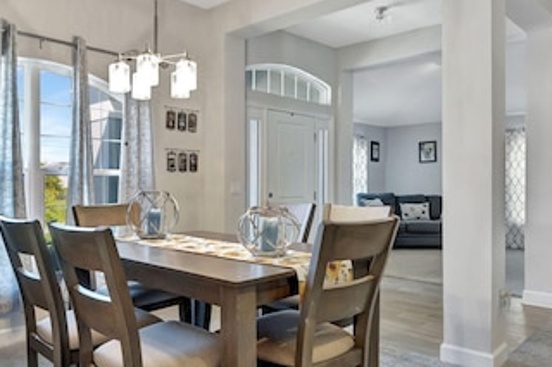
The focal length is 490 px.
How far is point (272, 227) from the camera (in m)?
1.981
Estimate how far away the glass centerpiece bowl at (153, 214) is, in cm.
251.6
